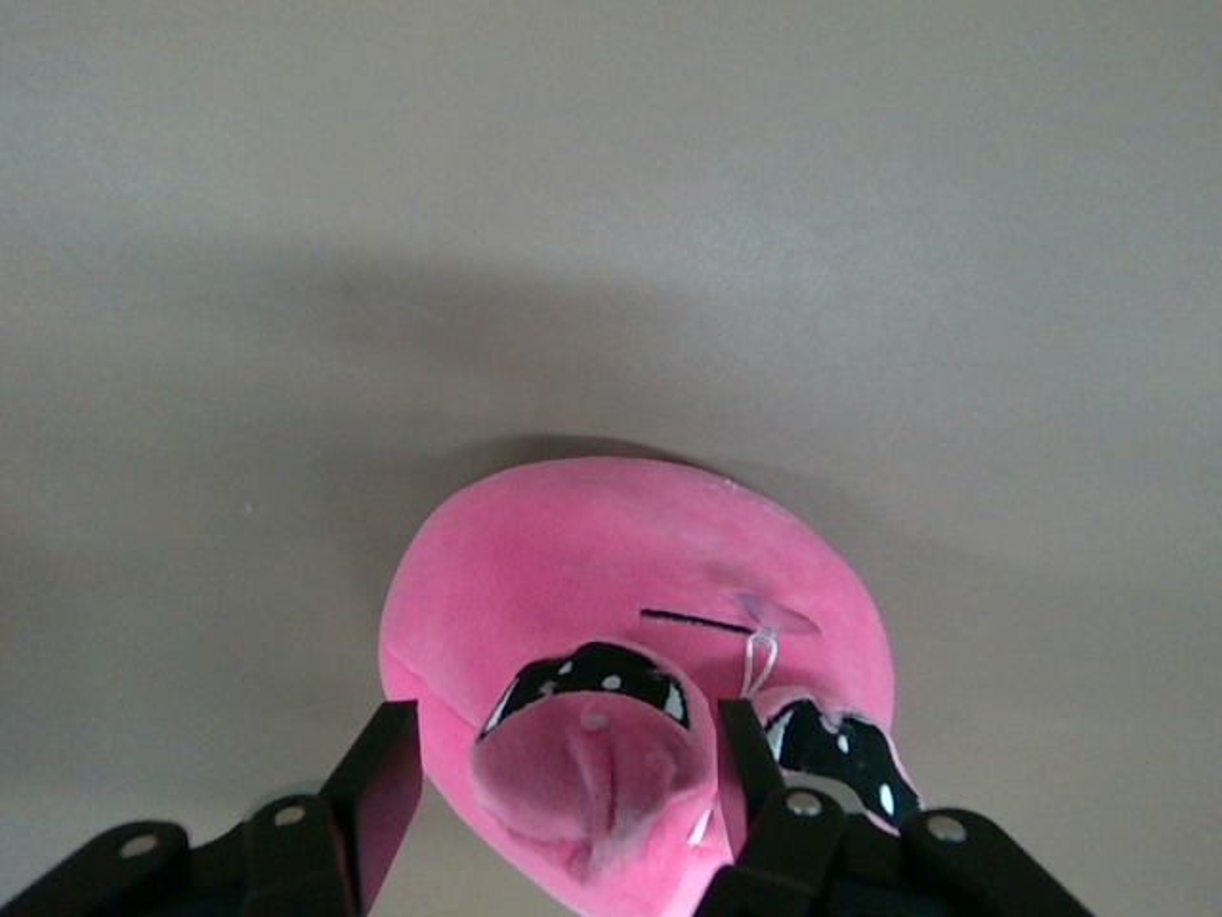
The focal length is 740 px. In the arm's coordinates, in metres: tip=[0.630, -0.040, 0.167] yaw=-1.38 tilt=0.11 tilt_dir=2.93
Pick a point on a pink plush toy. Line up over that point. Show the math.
Pink plush toy: pixel (579, 606)
Going straight down, the gripper lands at: (567, 730)
Offset right in the image ~ 0.000 m
Offset up in the image ~ 0.009 m
Image right, in the arm's axes = (cos(yaw), sin(yaw)) = (cos(-1.38), sin(-1.38)) = (0.190, -0.982)
Image up, in the arm's axes = (-sin(yaw), cos(yaw)) = (0.982, 0.190)
Move = offset right * image right + offset up * image up = 0.000 * (0.190, -0.982) + 0.009 * (0.982, 0.190) = (0.009, 0.002) m
Goal = tip + move = (0.630, -0.040) + (0.009, 0.002) = (0.639, -0.038) m
Length of the move = sqrt(0.009**2 + 0.002**2) = 0.009 m
Lined up before the move (within 0.02 m)? 0.009 < 0.02, so yes
